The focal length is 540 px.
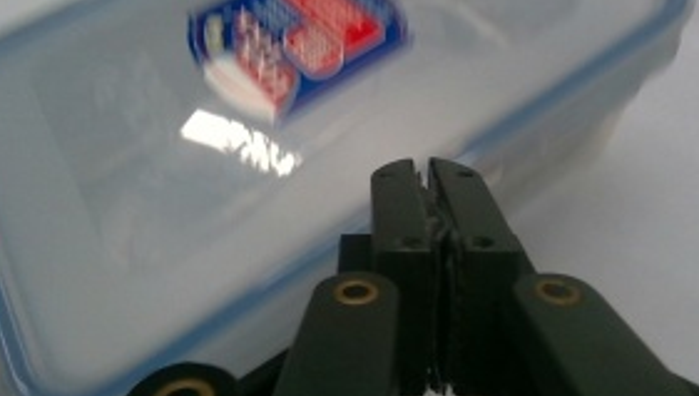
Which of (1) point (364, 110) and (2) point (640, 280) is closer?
(1) point (364, 110)

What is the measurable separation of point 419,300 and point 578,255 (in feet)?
0.391

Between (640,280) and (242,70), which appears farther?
(640,280)

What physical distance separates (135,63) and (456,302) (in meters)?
0.115

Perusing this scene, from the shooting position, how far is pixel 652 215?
0.182 m

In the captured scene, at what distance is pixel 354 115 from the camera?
0.131 meters

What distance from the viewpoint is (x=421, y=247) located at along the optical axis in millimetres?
78

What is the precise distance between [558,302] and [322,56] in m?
0.092

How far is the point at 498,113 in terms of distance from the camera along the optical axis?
0.127 meters

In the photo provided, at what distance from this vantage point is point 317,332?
6.4cm

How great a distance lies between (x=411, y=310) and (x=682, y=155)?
0.165 m

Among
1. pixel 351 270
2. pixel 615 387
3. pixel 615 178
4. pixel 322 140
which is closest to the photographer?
pixel 615 387

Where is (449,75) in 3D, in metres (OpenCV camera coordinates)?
(0.025, -0.031, 0.134)

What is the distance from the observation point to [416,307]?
78 millimetres

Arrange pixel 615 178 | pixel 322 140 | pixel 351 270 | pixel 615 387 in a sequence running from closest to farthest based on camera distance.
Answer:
pixel 615 387 < pixel 351 270 < pixel 322 140 < pixel 615 178

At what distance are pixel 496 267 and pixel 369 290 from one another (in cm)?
1.8

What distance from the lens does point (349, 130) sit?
0.424 feet

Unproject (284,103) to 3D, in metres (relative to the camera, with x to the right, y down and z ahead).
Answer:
(-0.016, -0.023, 0.133)

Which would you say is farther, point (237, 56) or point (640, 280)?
point (640, 280)

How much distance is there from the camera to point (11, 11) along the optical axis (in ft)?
0.919

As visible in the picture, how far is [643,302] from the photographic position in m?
0.167

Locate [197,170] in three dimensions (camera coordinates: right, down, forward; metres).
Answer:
(-0.037, -0.007, 0.133)
